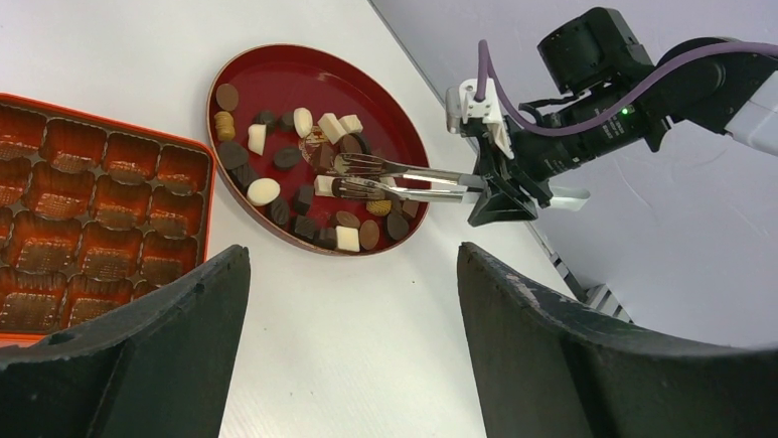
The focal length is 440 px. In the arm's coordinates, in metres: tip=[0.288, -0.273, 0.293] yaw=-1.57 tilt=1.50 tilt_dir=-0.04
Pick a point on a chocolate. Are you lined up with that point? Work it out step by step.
Chocolate: at (287, 156)
Where the gripper would land if lowered vertically: (189, 393)
Gap right in the picture ≈ 0.050 m
Gap up in the picture ≈ 0.250 m
Picture right, in the arm's axes = (cos(yaw), sin(yaw)) = (cos(-1.57), sin(-1.57)) = (0.001, -1.000)
Picture up, in the arm's axes = (-sin(yaw), cos(yaw)) = (1.000, 0.001)
Move = gap right * picture right + gap up * picture up = 0.050 * (0.001, -1.000) + 0.250 * (1.000, 0.001) = (0.250, -0.050) m
New position = tip + move = (0.288, -0.273) + (0.250, -0.050) = (0.538, -0.323) m
Length of the move = sqrt(0.250^2 + (-0.050)^2) = 0.255 m
Lined up (within 0.02 m)? 0.255 >= 0.02, so no
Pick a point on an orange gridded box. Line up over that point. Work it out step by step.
Orange gridded box: at (67, 203)
Where the gripper would land if lowered vertically: (189, 393)
Gap right in the picture ≈ -0.130 m
Gap up in the picture ≈ 0.129 m
Picture right, in the arm's axes = (cos(yaw), sin(yaw)) = (cos(-1.57), sin(-1.57)) = (0.001, -1.000)
Picture up, in the arm's axes = (-sin(yaw), cos(yaw)) = (1.000, 0.001)
Move = gap right * picture right + gap up * picture up = -0.130 * (0.001, -1.000) + 0.129 * (1.000, 0.001) = (0.129, 0.130) m
New position = tip + move = (0.288, -0.273) + (0.129, 0.130) = (0.417, -0.143) m
Length of the move = sqrt(0.129^2 + 0.130^2) = 0.183 m
Lined up before moving (within 0.02 m)? 0.183 >= 0.02, so no
